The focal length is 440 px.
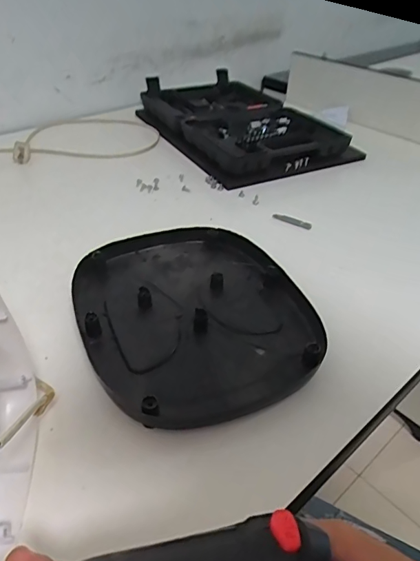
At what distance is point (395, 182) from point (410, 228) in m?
0.204

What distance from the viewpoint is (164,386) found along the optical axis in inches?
12.77

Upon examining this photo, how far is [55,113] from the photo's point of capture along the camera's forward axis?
0.791m

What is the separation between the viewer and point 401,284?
1144mm

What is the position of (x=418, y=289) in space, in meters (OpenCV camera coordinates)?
(0.545, 0.022, 1.146)

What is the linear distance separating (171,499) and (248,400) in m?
0.084

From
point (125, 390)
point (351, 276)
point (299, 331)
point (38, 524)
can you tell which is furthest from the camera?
point (351, 276)

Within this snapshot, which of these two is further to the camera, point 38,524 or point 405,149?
point 405,149

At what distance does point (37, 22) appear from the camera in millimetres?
654

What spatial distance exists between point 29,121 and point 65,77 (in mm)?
102

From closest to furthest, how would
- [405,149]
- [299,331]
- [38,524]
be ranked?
[38,524], [299,331], [405,149]

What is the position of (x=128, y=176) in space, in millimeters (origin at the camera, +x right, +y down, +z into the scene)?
(-115, -147, 618)

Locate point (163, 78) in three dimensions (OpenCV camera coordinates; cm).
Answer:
(-9.4, -40.9, 89.0)

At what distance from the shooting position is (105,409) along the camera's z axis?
30.7cm

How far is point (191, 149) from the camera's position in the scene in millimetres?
664

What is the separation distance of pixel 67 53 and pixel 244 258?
50.7 cm

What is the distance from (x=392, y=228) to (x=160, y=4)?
2.098 feet

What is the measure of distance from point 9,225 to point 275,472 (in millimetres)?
396

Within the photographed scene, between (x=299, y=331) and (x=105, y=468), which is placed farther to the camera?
(x=299, y=331)

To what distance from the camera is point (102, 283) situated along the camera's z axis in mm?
411

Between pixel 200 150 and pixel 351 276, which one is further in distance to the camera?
pixel 351 276

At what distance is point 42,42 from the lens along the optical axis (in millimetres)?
681

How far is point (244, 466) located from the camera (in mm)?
280
